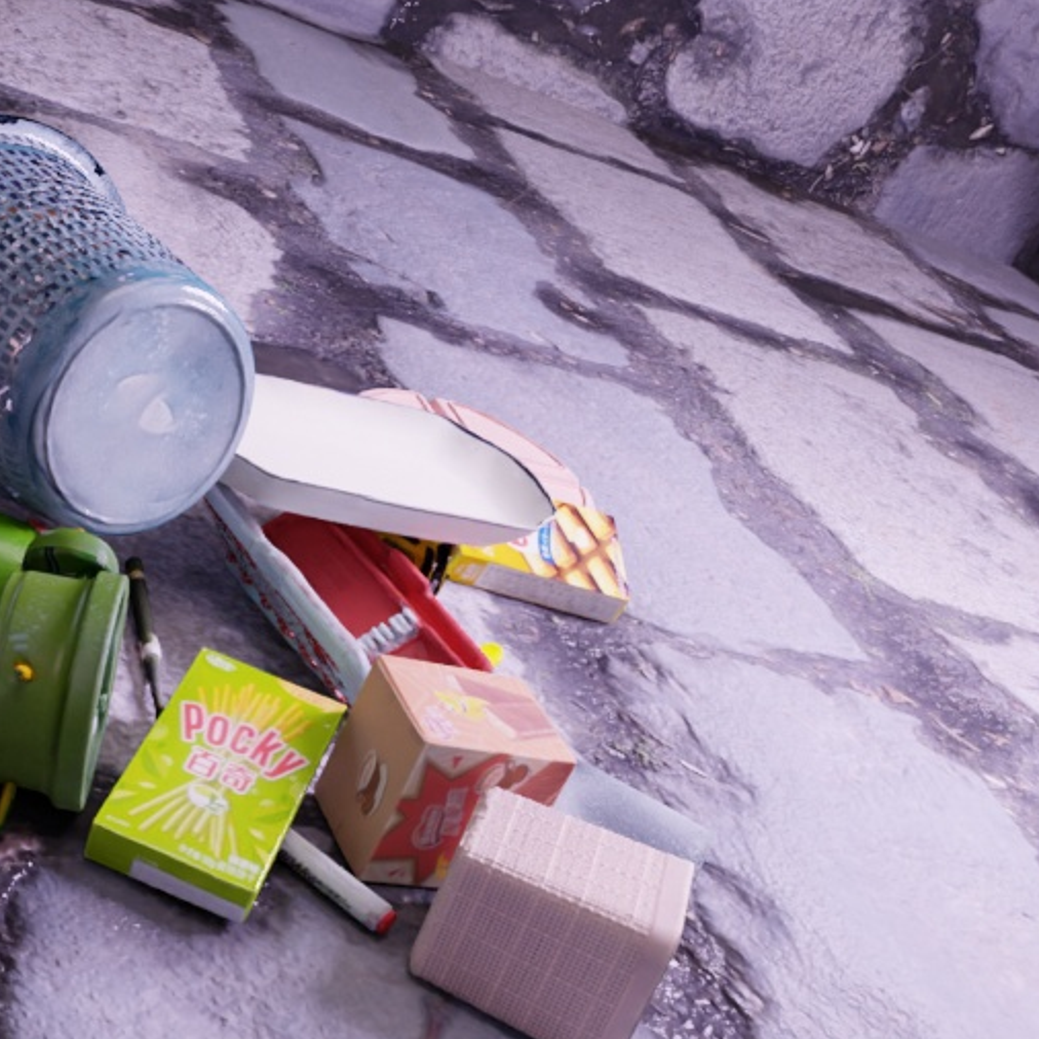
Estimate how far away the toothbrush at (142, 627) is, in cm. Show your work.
Opposite edges: (128, 558), (161, 711)
Actual size parallel to the image plane ≈ 8.9 cm
Size in the image = √((161 - 128)² + (711 - 558)²) = 157 px
Focal length ≈ 1880 px
Depth = focal length × actual size / size in the image = 1880 × 8.9 / 157 = 106.6 cm
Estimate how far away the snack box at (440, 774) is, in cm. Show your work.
Opposite edges: (321, 772), (573, 772)
Actual size parallel to the image plane ≈ 13.3 cm
Size in the image = 573 - 321 = 252 px
Depth = focal length × actual size / size in the image = 1880 × 13.3 / 252 = 99.2 cm
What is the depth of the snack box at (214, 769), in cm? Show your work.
Opposite edges: (265, 672), (157, 890)
Actual size parallel to the image plane ≈ 12.2 cm
Size in the image = √((265 - 157)² + (890 - 672)²) = 243 px
Depth = focal length × actual size / size in the image = 1880 × 12.2 / 243 = 94.4 cm
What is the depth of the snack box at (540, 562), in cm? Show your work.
Opposite edges: (453, 551), (629, 600)
Actual size parallel to the image plane ≈ 13.2 cm
Size in the image = √((629 - 453)² + (600 - 551)²) = 183 px
Depth = focal length × actual size / size in the image = 1880 × 13.2 / 183 = 135.6 cm
